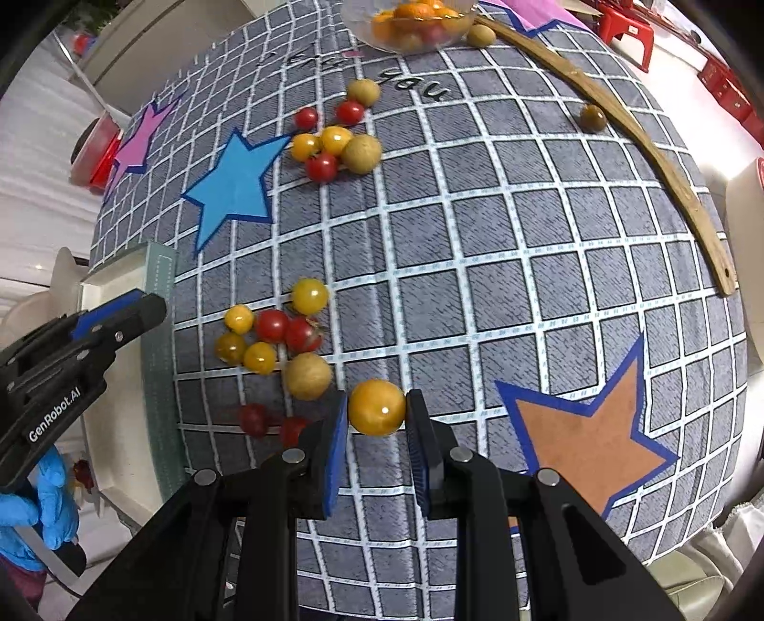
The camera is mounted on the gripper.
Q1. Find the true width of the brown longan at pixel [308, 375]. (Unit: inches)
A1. 1 in

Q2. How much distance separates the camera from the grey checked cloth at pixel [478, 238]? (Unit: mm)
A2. 158 mm

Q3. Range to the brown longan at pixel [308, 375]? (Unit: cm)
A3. 16 cm

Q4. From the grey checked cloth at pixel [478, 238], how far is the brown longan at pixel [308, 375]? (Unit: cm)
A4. 12 cm

